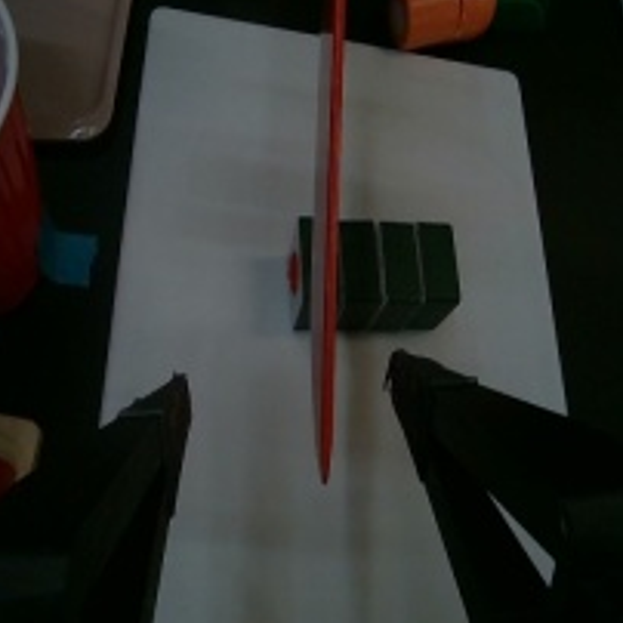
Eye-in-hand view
Input: Camera distance of point (174, 396)?
Output: 12.6cm
Input: Point to the dark green sushi roll.
Output: (380, 269)
